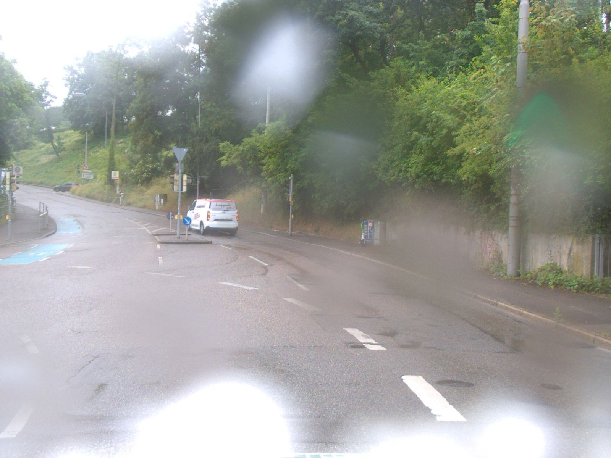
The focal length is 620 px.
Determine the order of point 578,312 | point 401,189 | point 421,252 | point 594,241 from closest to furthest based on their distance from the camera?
1. point 578,312
2. point 594,241
3. point 421,252
4. point 401,189

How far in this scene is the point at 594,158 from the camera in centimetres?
1323

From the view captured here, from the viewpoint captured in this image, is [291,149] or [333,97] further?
[291,149]

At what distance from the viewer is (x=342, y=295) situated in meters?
12.7

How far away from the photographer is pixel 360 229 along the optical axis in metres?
30.5

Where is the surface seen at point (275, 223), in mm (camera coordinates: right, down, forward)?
(-1982, -312, 40334)

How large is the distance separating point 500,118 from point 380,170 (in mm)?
8248

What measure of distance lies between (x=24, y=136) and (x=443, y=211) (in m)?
27.4

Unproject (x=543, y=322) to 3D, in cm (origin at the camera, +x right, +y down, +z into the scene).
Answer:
(388, 145, 1017)

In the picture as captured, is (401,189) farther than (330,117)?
No

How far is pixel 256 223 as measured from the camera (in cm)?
4241

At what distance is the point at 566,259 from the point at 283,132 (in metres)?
22.5

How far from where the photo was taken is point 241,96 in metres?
54.7

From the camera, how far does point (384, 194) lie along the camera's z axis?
86.3ft

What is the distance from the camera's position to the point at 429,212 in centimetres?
2293

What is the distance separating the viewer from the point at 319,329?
29.1 feet

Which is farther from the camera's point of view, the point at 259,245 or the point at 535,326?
the point at 259,245

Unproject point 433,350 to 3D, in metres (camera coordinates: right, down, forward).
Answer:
(1.61, 1.46, 7.82)

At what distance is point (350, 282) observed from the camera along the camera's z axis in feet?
50.4

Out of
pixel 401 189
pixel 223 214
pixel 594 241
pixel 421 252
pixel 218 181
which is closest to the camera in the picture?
pixel 594 241

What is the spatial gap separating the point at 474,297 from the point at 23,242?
22592mm

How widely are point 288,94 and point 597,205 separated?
2219cm

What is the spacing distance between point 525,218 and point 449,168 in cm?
462
